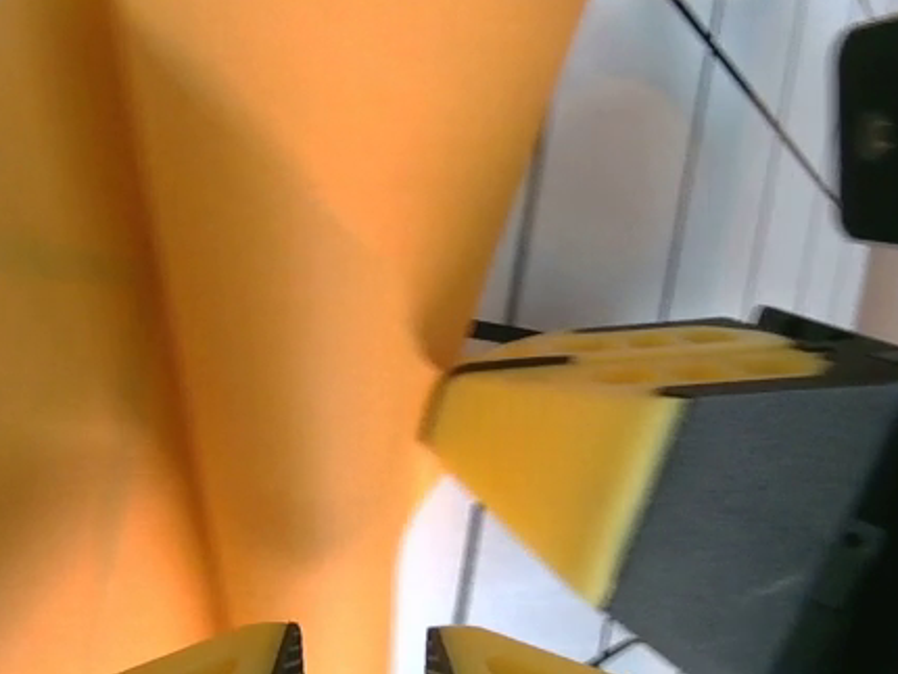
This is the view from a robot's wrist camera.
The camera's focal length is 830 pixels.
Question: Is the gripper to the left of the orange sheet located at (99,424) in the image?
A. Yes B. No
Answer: B. No

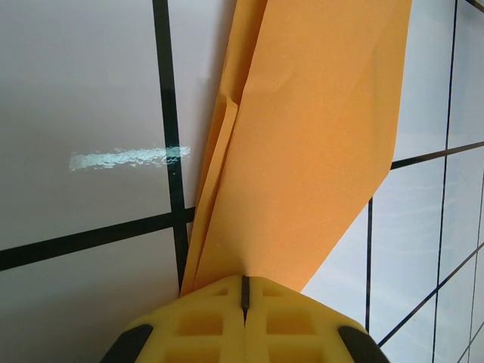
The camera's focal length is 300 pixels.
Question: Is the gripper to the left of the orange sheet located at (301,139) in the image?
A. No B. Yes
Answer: B. Yes

